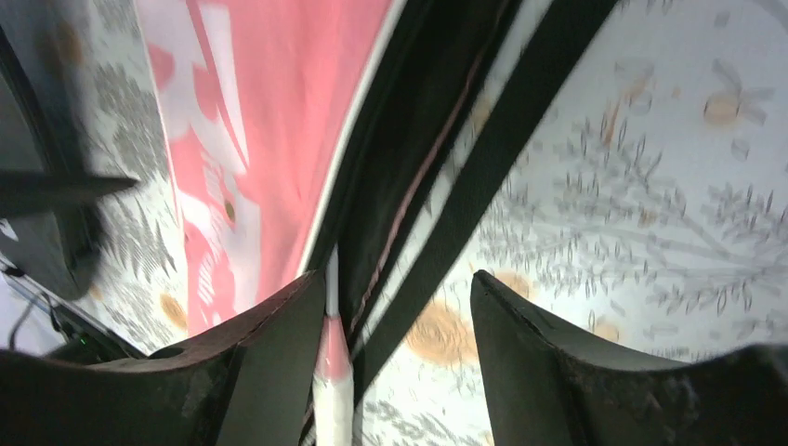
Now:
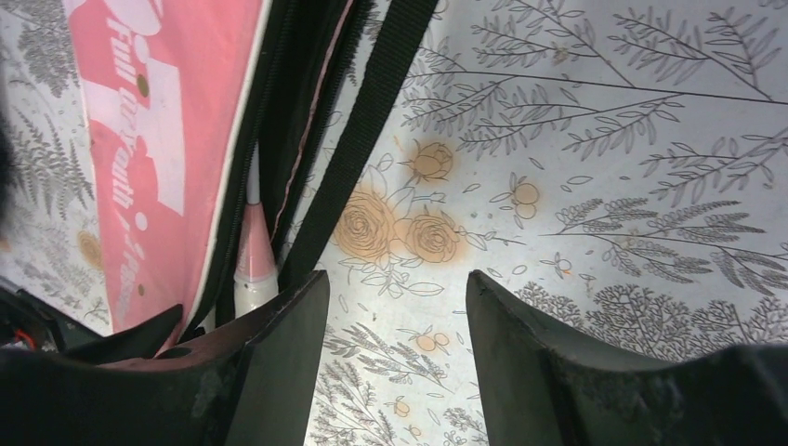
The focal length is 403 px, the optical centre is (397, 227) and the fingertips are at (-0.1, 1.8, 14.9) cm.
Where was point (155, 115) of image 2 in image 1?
[238, 239]
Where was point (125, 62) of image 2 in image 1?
[215, 188]
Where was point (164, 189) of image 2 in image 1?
[239, 301]
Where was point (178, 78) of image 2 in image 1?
[259, 216]
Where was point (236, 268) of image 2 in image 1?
[316, 367]
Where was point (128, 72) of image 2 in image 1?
[217, 196]
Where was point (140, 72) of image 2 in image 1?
[228, 199]
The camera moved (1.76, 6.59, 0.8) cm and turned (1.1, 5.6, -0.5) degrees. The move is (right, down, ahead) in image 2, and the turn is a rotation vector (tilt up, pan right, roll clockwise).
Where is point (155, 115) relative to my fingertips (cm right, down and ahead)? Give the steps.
In image 1: (238, 239)
Lens distortion: small
Corrected for the turn = (238, 239) rotated by (-1.1, -5.6, 0.5) degrees = (190, 246)
Parallax in y = 246 − 115 = 131 px
Pixels from centre = 246 − 227 = 19 px
Depth = (focal length × move down − pixels from centre × move ahead) / parallax = (403 × 6.59 − 19 × 0.8) / 131 = (2655.77 − 15.2) / 131 = 2640.57 / 131 = 20.2 cm
Right of the camera ≈ -12.3 cm
Down from the camera ≈ -5.7 cm
Offset = (right, down, depth) − fingertips = (-12.3, -5.7, 20.2) − (-0.1, 1.8, 14.9) = (-12.2, -7.5, 5.3) cm
Between the fingers? no
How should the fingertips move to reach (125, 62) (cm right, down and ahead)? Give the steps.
In image 1: (215, 188)
Lens distortion: small
Corrected for the turn = (215, 188) rotated by (-1.1, -5.6, 0.5) degrees = (166, 192)
Parallax in y = 192 − 62 = 130 px
Pixels from centre = 192 − 227 = -35 px
Depth = (focal length × move down − pixels from centre × move ahead) / parallax = (403 × 6.59 − (-35) × 0.8) / 130 = (2655.77 − (-28)) / 130 = 2683.77 / 130 = 20.6 cm
Right of the camera ≈ -14.1 cm
Down from the camera ≈ -8.6 cm
Offset = (right, down, depth) − fingertips = (-14.1, -8.6, 20.6) − (-0.1, 1.8, 14.9) = (-14.0, -10.4, 5.7) cm
Between the fingers? no
